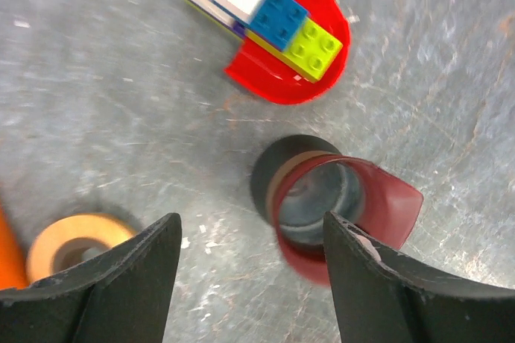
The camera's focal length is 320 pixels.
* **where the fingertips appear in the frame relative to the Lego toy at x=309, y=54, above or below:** below
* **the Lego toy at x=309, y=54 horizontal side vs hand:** right
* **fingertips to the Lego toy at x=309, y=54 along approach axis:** 0.14m
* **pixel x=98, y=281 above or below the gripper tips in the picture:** below
